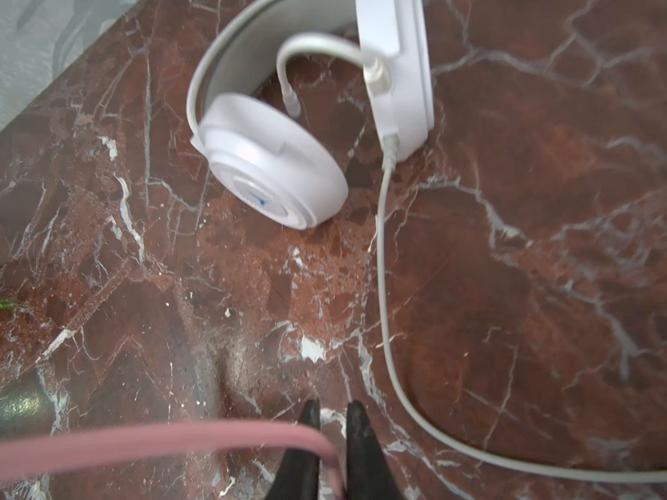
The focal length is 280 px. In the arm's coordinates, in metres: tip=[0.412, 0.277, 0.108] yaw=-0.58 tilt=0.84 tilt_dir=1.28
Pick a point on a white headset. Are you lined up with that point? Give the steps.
White headset: pixel (272, 163)
Going straight down, the gripper lands at: (373, 383)
Gap right in the image ≈ -0.032 m
Gap up in the image ≈ 0.104 m
Image right, in the arm's axes = (cos(yaw), sin(yaw)) = (cos(-0.58), sin(-0.58)) = (0.836, -0.548)
Image up, in the arm's axes = (-sin(yaw), cos(yaw)) = (0.548, 0.836)
Move = gap right × image right + gap up × image up = -0.032 × (0.836, -0.548) + 0.104 × (0.548, 0.836) = (0.030, 0.104) m
Target = tip + move = (0.412, 0.277) + (0.030, 0.104) = (0.442, 0.381) m
Distance to move = √(0.030² + 0.104²) = 0.108 m
Lined up (within 0.02 m)? 0.108 ≥ 0.02, so no
